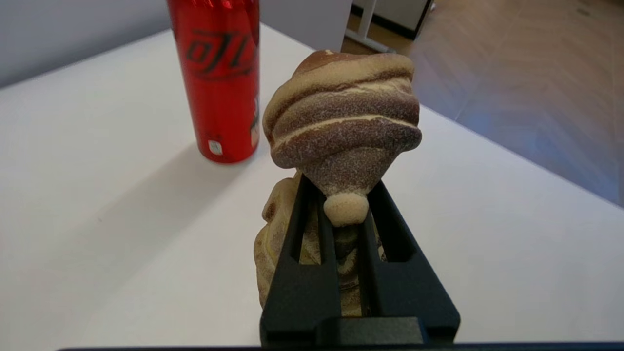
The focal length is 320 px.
For this photo, is the red can at <221, 83> or the long bread at <341, 126> closer to the camera? Return JSON.
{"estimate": "long bread"}
Which is farther out, the surface at <141, 192> or the surface at <162, 328>? Return JSON.
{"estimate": "surface at <141, 192>"}
is the surface at <482, 329> behind the surface at <209, 168> depth-wise
Return JSON.
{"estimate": false}
Tell me which of the surface at <610, 182> and the surface at <557, 298> sits nearer to the lens. Return JSON.
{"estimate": "surface at <557, 298>"}
In this picture, how far from the camera is the surface at <411, 48>, in centimetres? No need to be exact. Return JSON.
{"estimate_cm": 187}
Straight-line distance, the long bread at <341, 126> to the red can at <221, 83>, in centimetres? No need to be exact. Return JSON.
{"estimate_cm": 15}
Can you estimate how far the surface at <557, 298> is from the surface at <141, 192>, in centimetres? No need to be exact. Return JSON.
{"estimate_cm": 35}
